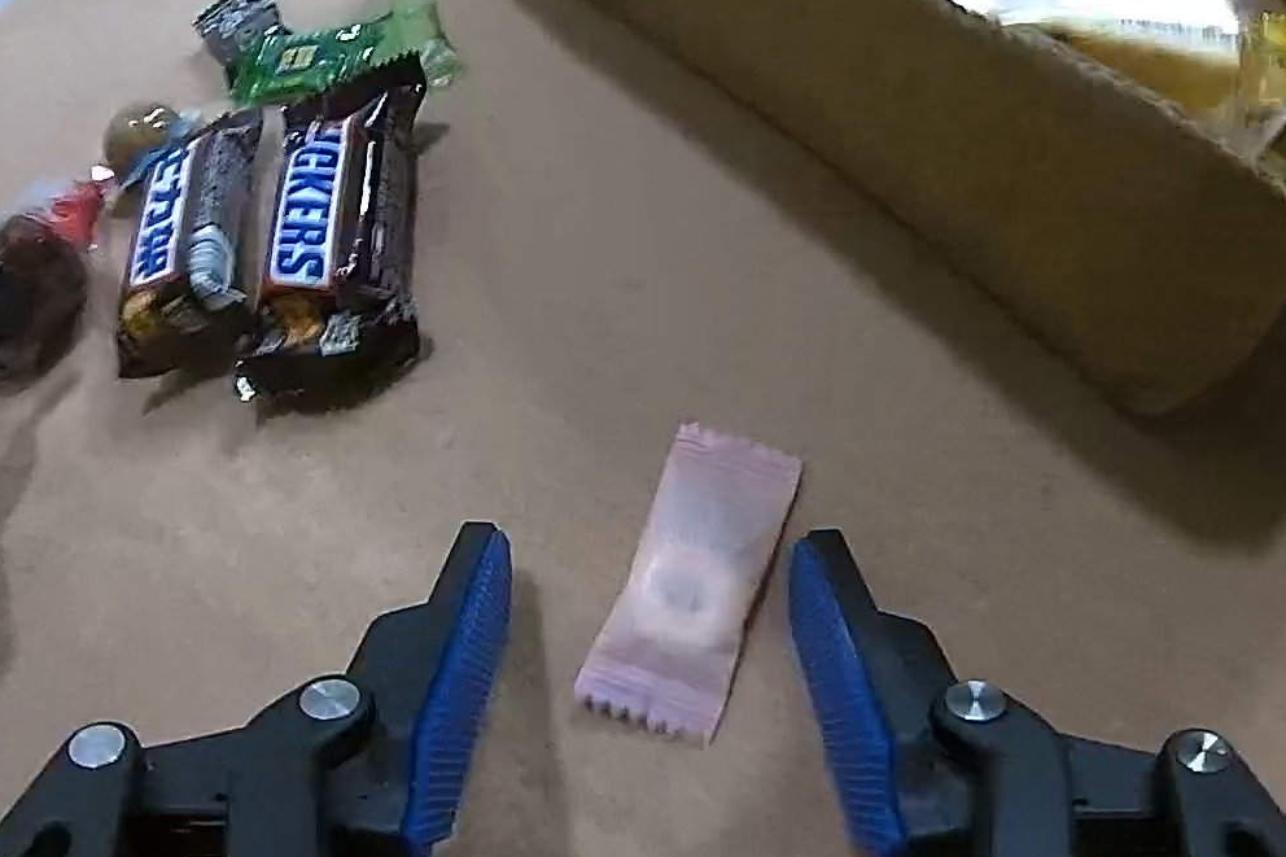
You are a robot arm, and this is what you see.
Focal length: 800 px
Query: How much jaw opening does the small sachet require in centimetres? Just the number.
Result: 2.1
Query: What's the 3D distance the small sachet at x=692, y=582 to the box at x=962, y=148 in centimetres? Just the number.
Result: 8.0
